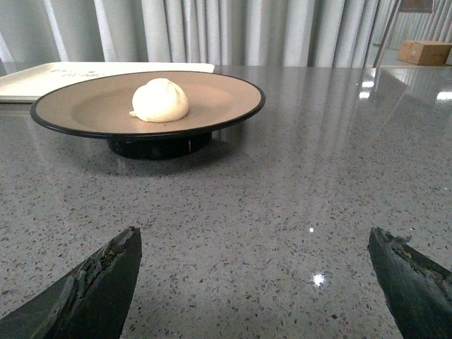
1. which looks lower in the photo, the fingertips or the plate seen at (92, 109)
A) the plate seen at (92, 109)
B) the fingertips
B
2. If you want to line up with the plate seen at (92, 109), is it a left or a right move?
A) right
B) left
B
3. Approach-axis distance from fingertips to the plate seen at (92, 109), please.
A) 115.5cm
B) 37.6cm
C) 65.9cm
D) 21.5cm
D
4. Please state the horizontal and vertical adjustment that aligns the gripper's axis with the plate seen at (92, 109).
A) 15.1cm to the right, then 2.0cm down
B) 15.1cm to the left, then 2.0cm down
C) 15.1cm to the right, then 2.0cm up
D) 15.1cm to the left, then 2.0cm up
B
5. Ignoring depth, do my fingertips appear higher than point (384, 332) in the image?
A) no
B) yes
B
